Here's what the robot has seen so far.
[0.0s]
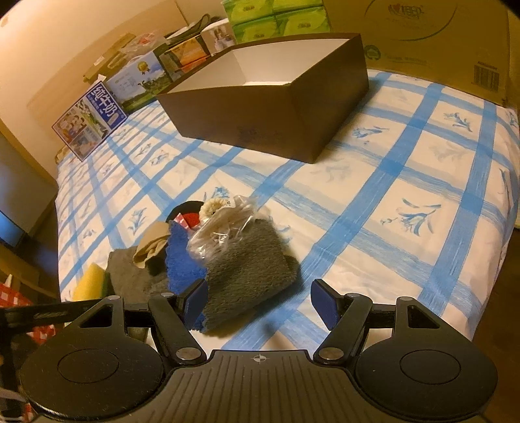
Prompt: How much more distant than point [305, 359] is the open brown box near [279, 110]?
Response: 212 mm farther.

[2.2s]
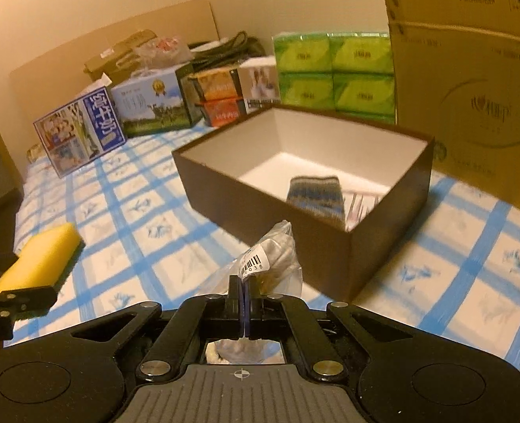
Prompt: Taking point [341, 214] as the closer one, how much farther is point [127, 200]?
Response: Around 179 mm deeper.

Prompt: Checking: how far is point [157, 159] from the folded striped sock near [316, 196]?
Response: ~487 mm

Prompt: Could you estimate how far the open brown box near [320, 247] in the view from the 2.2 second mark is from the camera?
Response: Roughly 290 mm.

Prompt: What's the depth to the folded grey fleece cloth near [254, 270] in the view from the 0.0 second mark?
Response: Estimated at 202 mm.

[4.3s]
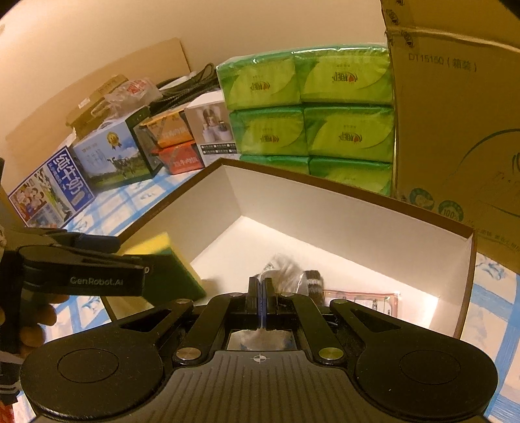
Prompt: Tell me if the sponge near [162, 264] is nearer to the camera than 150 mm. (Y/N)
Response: N.

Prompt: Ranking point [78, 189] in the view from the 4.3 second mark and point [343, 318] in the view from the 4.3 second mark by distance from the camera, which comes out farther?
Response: Point [78, 189] in the view from the 4.3 second mark sits farther back.

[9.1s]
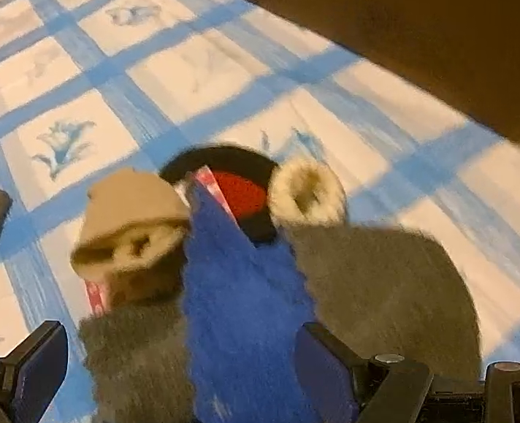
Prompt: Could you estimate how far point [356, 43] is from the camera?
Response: Looks like 372 mm.

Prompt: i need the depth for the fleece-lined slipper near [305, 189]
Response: 284 mm.

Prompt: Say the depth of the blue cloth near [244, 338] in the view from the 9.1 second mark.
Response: I'd say 208 mm.

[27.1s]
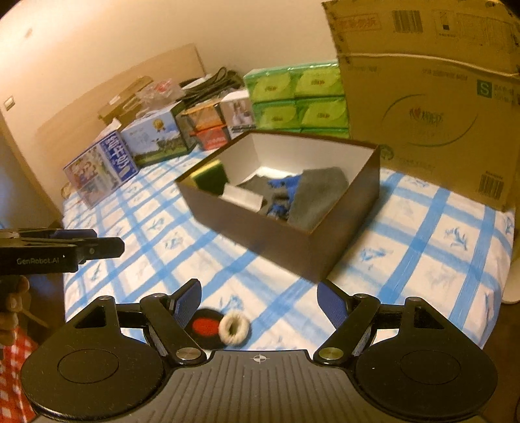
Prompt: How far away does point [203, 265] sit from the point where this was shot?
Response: 449 mm or so.

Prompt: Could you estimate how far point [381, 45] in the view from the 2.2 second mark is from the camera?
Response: Its depth is about 456 mm.

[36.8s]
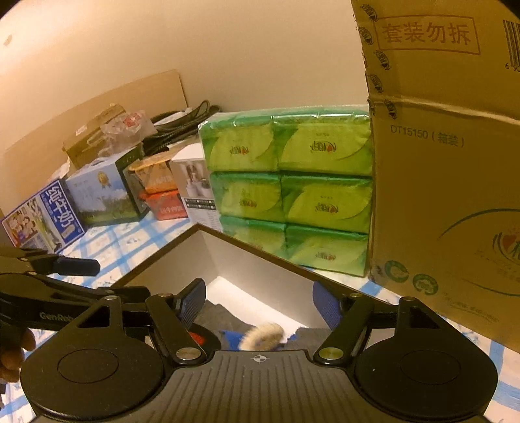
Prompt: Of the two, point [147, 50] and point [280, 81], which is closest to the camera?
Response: Point [280, 81] is closer.

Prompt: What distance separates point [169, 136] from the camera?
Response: The camera is 1077 mm from point [169, 136].

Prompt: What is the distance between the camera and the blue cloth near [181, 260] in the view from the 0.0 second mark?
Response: 237 mm.

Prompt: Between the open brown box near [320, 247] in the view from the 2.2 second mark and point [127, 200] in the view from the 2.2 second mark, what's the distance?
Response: Around 479 mm, point to point.

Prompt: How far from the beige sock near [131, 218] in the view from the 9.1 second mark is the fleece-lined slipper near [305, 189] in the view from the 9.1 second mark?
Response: My estimate is 91 mm.

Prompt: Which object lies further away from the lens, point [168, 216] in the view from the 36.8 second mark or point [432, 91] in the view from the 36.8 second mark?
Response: It's point [168, 216] in the view from the 36.8 second mark.

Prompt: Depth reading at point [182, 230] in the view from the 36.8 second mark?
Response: Roughly 580 mm from the viewpoint.

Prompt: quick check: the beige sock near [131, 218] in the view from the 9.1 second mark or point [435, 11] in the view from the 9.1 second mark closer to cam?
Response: I'd say the beige sock near [131, 218] in the view from the 9.1 second mark.

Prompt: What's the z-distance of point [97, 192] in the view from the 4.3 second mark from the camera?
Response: Close to 716 mm.

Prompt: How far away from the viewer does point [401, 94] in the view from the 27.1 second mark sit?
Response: Approximately 361 mm.

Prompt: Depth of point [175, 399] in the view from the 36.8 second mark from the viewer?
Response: 40 mm, roughly.

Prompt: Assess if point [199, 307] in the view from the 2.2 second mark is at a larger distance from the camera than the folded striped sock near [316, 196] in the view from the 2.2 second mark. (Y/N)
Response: N.

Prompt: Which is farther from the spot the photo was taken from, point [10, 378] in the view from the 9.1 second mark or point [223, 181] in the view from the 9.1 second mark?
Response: Point [223, 181] in the view from the 9.1 second mark.

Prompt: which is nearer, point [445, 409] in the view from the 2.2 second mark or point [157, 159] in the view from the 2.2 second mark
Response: Closer: point [445, 409] in the view from the 2.2 second mark

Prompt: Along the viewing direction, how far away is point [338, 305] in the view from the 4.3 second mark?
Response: It's 86 mm away.

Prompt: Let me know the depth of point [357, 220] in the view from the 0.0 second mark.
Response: Roughly 245 mm from the viewpoint.

